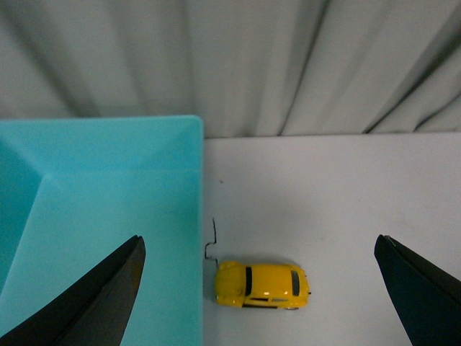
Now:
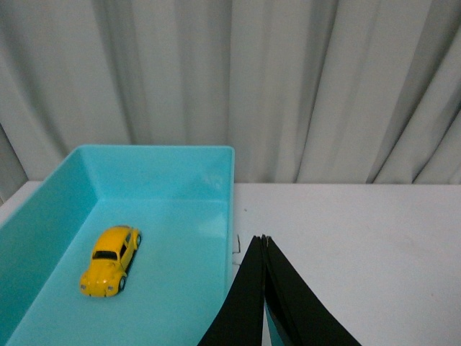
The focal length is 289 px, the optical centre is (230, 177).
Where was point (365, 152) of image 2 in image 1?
[369, 105]
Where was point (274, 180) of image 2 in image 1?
[255, 133]
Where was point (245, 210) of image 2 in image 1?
[221, 180]
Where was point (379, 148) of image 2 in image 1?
[386, 101]
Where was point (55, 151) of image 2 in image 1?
out of view
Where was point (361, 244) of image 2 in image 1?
[349, 222]
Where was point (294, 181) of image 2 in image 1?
[280, 133]
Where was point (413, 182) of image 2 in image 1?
[415, 131]
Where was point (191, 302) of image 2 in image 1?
[162, 314]
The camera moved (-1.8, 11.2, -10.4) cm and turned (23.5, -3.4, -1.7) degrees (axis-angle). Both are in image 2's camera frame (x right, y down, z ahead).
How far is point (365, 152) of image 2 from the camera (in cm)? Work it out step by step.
Match in image 1: (369, 105)
Lens distortion: small
With the camera's turn undone = (369, 105) rotated by (-23.5, 3.4, 1.7) degrees = (389, 230)
Disparity in y = 230 − 152 = 78 px
Pixels from centre = 230 − 177 = 53 px
Depth = (focal length × move down − pixels from centre × move ahead) ÷ disparity = (289 × 11.2 − 53 × (-10.4)) ÷ 78 = (3236.8 − (-551.2)) ÷ 78 = 3788 ÷ 78 = 48.6 cm
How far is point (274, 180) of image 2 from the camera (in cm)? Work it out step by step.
Match in image 1: (255, 133)
Lens distortion: small
With the camera's turn undone = (255, 133) rotated by (-23.5, 3.4, 1.7) degrees = (273, 255)
Disparity in y = 255 − 180 = 75 px
Pixels from centre = 255 − 177 = 78 px
Depth = (focal length × move down − pixels from centre × move ahead) ÷ disparity = (289 × 11.2 − 78 × (-10.4)) ÷ 75 = (3236.8 − (-811.2)) ÷ 75 = 4048 ÷ 75 = 54.0 cm
